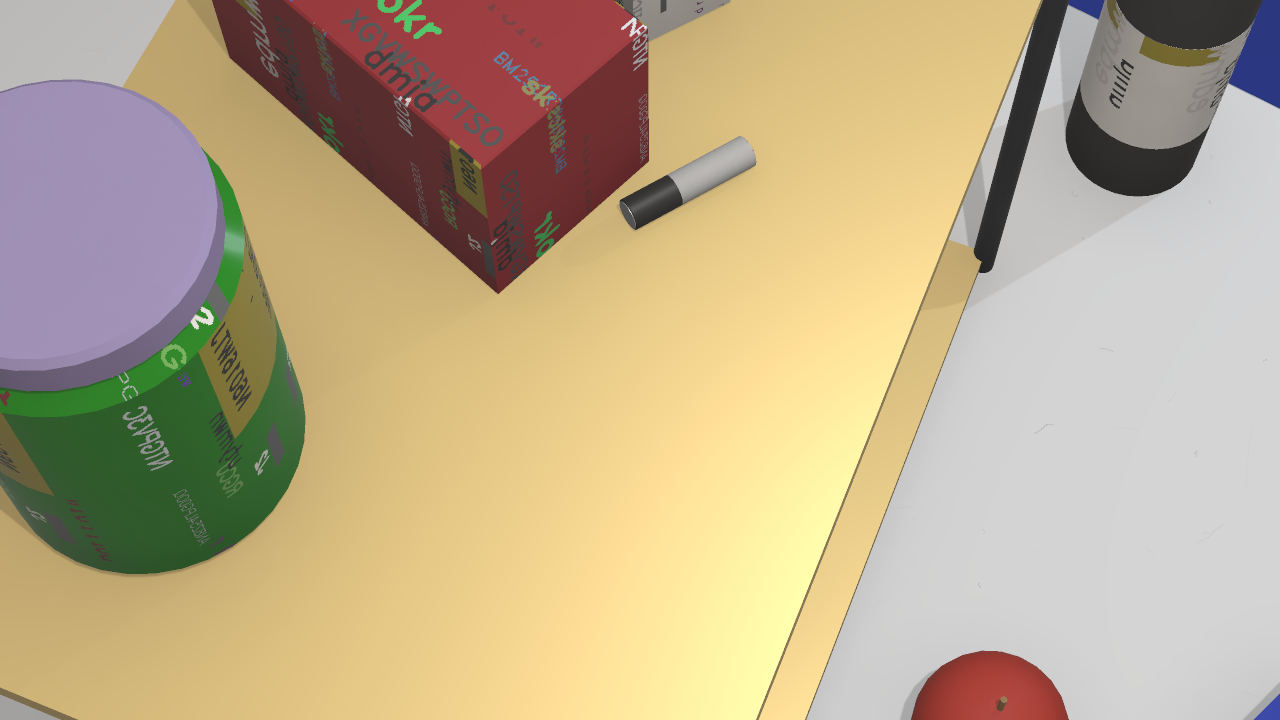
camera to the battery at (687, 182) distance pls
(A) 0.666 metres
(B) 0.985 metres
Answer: A
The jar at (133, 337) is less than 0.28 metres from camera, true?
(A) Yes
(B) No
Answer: B
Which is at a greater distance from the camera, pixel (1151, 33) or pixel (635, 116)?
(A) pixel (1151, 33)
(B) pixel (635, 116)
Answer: A
